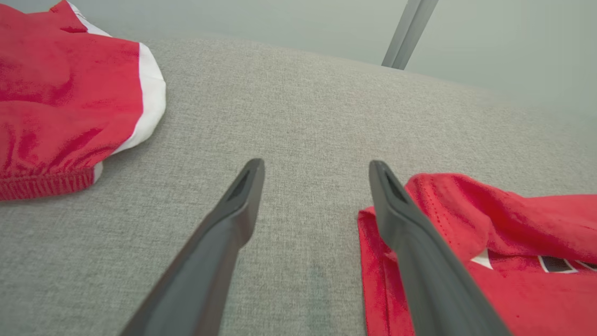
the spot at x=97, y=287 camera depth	12.6 cm.
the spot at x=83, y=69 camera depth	19.0 cm.
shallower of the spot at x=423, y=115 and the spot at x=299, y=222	The spot at x=299, y=222.
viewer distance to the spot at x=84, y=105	17.4 cm.
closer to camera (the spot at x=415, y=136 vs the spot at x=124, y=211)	The spot at x=124, y=211.
